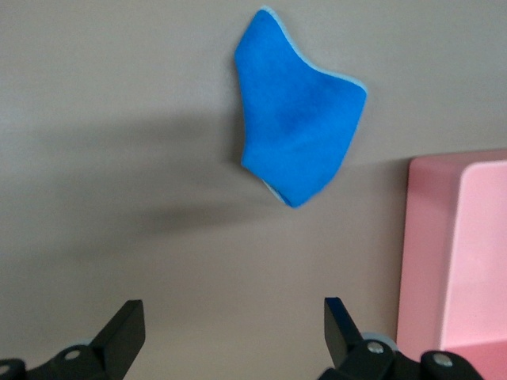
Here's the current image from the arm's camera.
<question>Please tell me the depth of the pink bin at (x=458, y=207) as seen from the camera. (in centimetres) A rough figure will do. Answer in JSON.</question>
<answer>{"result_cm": 30}</answer>
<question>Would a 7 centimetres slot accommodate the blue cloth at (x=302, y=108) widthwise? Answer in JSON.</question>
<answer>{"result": false}</answer>
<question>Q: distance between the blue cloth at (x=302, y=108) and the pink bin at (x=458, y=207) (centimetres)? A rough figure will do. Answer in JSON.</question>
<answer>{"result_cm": 18}</answer>
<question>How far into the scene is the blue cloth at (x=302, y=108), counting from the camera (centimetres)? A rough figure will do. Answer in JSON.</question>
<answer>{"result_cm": 31}</answer>
